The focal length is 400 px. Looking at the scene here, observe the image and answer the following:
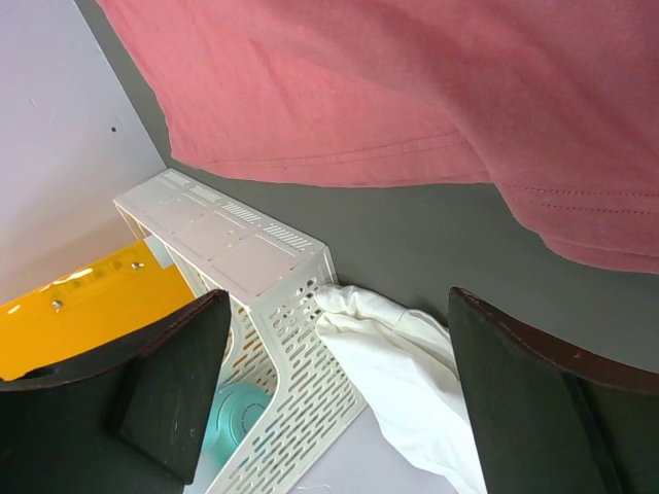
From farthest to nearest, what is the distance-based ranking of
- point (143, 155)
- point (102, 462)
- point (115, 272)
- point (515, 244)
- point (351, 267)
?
point (143, 155), point (115, 272), point (351, 267), point (515, 244), point (102, 462)

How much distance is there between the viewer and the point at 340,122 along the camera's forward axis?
242 mm

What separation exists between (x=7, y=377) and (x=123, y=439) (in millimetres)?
492

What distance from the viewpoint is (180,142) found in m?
0.432

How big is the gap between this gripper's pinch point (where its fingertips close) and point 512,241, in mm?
107

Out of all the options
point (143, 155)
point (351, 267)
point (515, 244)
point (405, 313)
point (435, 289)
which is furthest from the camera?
point (143, 155)

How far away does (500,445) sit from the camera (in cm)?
10.1

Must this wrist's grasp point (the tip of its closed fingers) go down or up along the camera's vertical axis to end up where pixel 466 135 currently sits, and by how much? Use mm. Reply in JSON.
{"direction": "up", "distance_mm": 62}

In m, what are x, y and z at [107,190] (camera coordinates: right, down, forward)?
(-0.306, -0.076, 0.537)

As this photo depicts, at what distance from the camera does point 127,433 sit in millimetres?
79

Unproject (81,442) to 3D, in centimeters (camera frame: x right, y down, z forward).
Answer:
(-4.2, 3.2, 6.6)

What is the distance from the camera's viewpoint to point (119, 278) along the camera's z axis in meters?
0.444

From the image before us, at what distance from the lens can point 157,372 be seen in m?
0.091

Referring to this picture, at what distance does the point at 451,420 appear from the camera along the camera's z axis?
0.292 metres

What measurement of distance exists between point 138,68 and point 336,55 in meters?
0.358

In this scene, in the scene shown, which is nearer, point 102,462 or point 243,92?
point 102,462

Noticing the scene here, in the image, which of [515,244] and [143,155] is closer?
[515,244]

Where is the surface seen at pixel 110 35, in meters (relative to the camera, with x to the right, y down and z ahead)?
(-0.249, -0.236, 0.443)

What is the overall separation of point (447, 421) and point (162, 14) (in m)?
0.391

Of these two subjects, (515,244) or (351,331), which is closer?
(515,244)

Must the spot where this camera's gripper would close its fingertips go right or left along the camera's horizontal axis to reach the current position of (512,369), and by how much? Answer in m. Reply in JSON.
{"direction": "right", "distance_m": 0.041}

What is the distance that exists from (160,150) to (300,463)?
17.39 inches

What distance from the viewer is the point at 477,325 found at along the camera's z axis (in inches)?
4.61

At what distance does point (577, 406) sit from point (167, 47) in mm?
392

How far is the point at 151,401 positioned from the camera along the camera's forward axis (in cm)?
8.9

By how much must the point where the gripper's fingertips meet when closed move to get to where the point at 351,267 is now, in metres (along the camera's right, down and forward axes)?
(0.013, -0.003, 0.194)

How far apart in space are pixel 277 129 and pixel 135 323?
319mm
